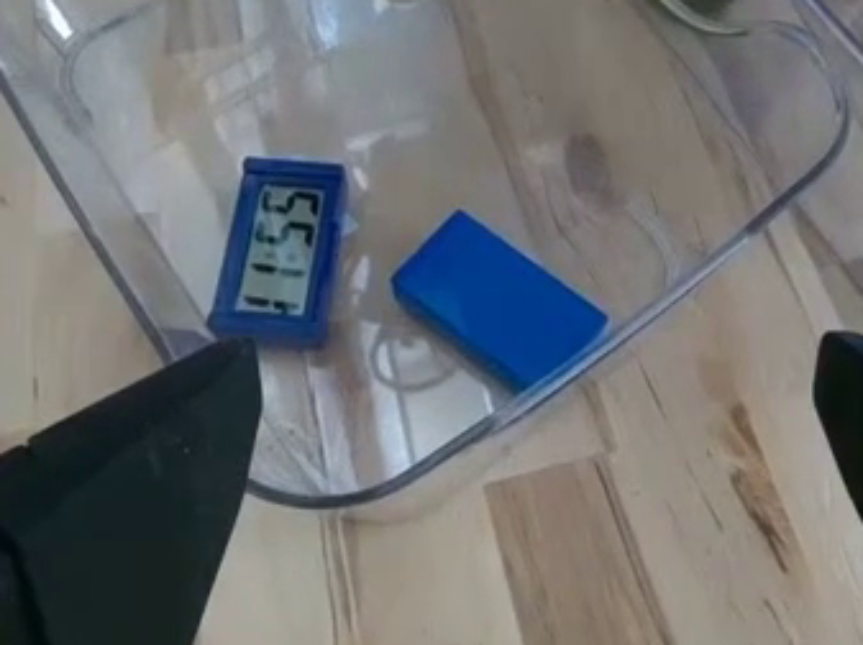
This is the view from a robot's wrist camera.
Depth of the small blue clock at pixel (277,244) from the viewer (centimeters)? 27.0 centimeters
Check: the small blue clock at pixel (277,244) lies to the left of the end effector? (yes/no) yes
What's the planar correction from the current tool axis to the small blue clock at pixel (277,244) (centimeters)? left 7.6 centimeters / down 4.5 centimeters
